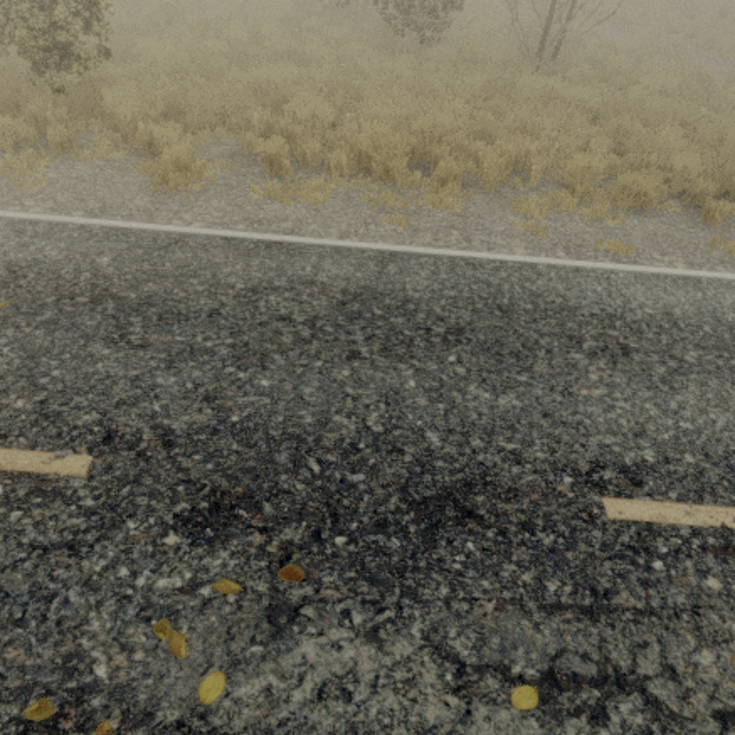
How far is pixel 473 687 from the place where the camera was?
8.81ft

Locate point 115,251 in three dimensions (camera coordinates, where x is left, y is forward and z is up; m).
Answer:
(2.69, 5.65, 1.21)

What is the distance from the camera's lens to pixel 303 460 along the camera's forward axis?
3.69 m

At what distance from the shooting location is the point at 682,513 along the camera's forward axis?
3.74 metres

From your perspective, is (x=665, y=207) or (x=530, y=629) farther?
(x=665, y=207)

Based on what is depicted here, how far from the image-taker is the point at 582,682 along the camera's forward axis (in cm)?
279

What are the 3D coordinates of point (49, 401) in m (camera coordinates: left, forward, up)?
(2.37, 3.82, -0.26)

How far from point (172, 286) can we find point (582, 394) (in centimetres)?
387

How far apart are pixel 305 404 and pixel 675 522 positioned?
106 inches

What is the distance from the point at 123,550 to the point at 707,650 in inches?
133

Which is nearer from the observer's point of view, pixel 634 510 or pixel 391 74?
pixel 634 510

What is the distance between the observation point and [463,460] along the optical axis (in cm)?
388

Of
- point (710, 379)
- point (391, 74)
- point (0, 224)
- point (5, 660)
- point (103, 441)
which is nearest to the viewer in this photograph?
point (5, 660)

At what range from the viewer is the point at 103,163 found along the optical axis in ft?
25.6

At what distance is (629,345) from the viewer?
5.30 metres

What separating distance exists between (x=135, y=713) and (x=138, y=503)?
1.24 meters

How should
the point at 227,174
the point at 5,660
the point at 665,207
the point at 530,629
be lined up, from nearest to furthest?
the point at 5,660 → the point at 530,629 → the point at 227,174 → the point at 665,207

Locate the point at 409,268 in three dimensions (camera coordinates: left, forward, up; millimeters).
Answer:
(-431, 6073, 1048)

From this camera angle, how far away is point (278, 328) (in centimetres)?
486

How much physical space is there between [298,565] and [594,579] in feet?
5.89

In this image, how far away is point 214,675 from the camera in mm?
2532

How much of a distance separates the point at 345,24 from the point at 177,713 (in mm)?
16971

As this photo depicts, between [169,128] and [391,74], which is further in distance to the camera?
[391,74]
